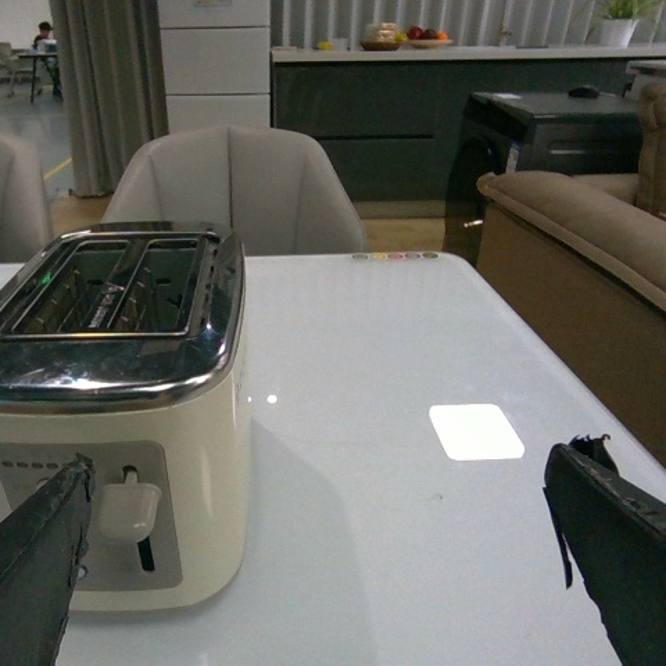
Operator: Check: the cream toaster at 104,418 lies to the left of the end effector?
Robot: yep
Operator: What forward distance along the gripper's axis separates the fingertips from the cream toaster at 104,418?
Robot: 5.0 inches ahead.
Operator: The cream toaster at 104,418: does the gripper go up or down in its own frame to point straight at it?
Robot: Go down.
